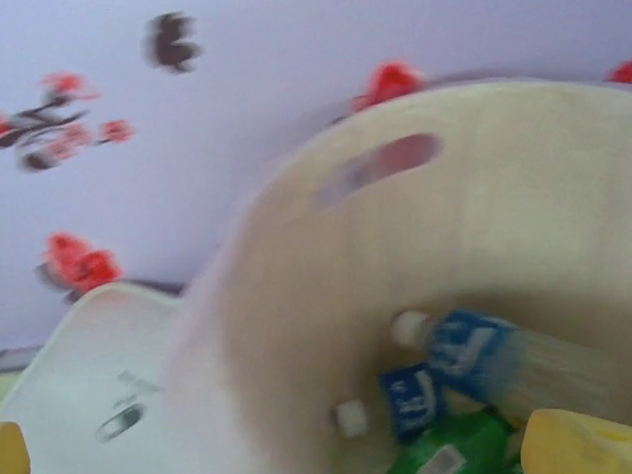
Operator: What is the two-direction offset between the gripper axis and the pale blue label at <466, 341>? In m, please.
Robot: 0.150 meters right; 0.148 meters down.
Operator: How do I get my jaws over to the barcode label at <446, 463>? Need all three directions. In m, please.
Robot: 0.130 meters right; 0.221 meters down; 0.190 meters forward.
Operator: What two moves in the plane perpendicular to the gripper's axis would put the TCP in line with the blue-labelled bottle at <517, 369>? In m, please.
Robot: 0.178 meters right; 0.154 meters down.
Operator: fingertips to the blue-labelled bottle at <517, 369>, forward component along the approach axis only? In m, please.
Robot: 0.213 meters.
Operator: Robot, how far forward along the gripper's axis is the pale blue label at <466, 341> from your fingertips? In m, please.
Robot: 0.238 meters.
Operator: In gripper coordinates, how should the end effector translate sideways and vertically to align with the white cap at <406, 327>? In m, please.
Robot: 0.119 meters right; 0.168 meters down.
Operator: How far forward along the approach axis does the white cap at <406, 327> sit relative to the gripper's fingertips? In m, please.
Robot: 0.286 meters.
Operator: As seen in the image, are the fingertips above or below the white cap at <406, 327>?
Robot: Below.
